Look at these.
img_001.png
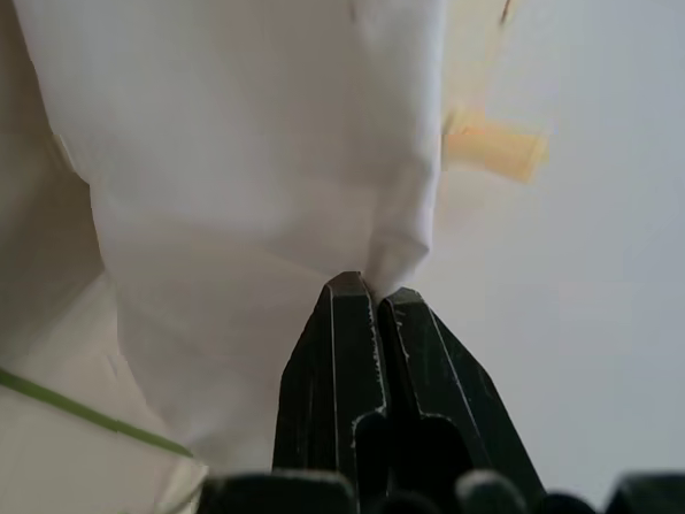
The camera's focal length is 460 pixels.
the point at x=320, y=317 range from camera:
7 cm.
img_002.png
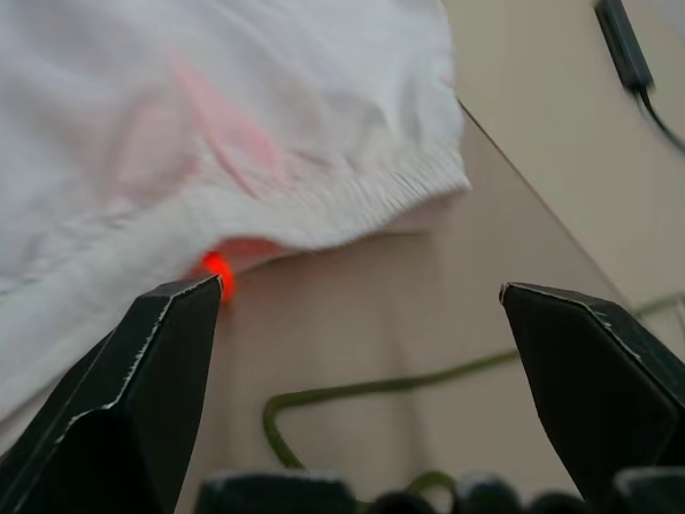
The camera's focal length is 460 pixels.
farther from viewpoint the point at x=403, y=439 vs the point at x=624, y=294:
The point at x=624, y=294.
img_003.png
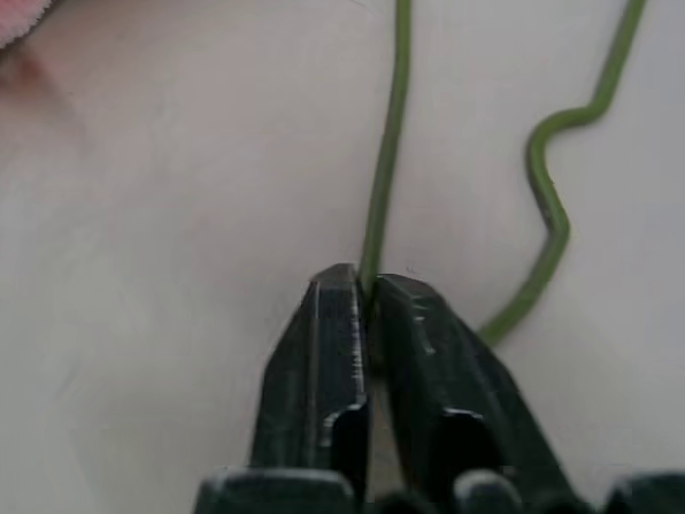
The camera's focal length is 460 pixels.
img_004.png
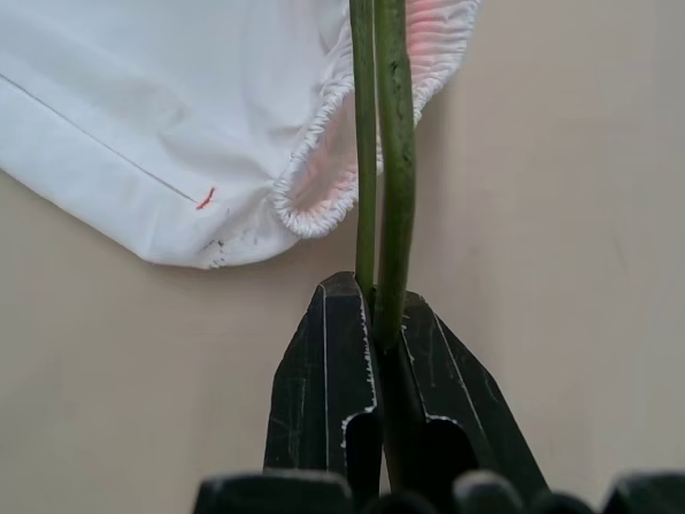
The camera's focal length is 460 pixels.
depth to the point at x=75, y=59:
17 cm.
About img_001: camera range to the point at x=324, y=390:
6 cm.
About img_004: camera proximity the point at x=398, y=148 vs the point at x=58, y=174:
The point at x=398, y=148.
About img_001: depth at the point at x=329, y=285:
8 cm.
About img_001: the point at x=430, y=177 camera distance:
8 cm.
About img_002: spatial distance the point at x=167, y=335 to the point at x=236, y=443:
7 cm.
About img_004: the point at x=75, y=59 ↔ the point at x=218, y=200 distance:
9 cm.
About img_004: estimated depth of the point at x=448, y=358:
7 cm.
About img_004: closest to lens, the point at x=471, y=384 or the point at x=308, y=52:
The point at x=471, y=384.
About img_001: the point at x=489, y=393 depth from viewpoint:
6 cm.
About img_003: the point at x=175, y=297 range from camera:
11 cm.
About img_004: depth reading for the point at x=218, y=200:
14 cm.
